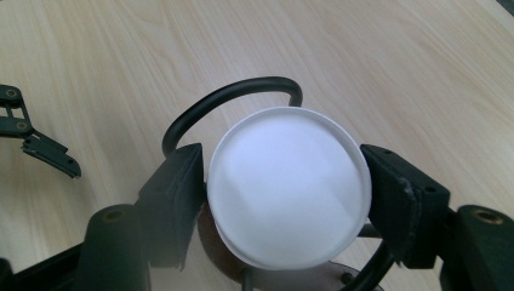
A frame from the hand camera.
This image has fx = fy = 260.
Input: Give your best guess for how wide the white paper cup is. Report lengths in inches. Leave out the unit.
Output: 2.0
